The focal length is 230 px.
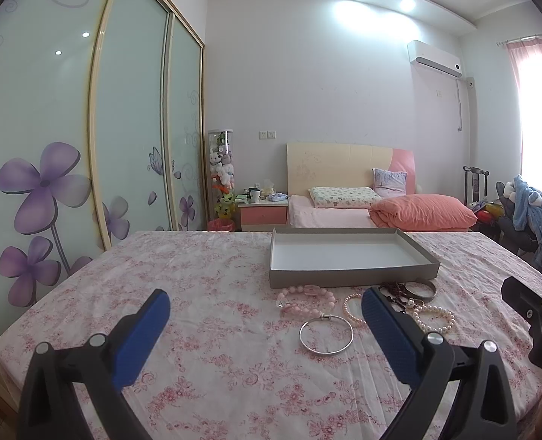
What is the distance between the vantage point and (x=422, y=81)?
2011 millimetres

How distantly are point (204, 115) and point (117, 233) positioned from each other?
1.723m

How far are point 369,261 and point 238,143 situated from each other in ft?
7.064

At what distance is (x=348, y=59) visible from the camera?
2012 millimetres

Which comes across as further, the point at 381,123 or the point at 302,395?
the point at 381,123

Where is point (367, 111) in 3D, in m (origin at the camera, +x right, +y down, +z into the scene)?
(1.056, -1.192, 2.185)

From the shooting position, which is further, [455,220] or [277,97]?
[277,97]

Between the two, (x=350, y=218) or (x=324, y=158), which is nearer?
(x=350, y=218)

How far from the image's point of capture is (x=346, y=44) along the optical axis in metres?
1.952

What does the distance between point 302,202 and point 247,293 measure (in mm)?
1814

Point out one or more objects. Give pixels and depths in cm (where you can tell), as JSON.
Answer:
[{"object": "pink bead bracelet", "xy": [308, 301]}, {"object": "silver bangle", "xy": [326, 337]}, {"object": "tray", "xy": [351, 277], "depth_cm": 35.3}, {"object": "cloth", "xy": [200, 361], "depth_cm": 21.6}]

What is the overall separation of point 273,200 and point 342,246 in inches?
67.30

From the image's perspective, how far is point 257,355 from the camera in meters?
0.231

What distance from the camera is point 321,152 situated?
2281 millimetres

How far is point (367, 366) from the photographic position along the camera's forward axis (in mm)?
202

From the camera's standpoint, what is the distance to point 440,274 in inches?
14.29

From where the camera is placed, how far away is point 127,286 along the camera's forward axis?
13.85 inches

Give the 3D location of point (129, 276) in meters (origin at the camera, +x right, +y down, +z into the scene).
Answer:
(-0.278, 0.110, 0.383)
